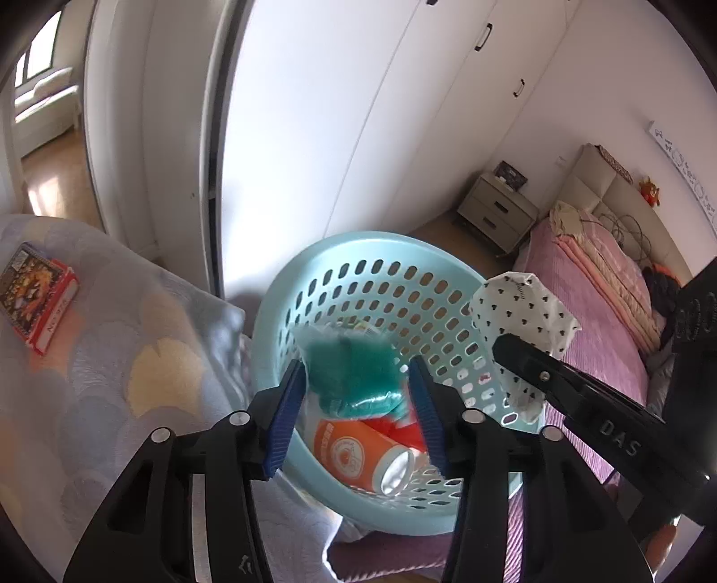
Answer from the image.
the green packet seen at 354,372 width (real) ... 42 mm
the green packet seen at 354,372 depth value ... 115 mm
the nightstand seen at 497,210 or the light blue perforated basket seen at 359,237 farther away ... the nightstand
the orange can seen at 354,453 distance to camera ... 228 mm
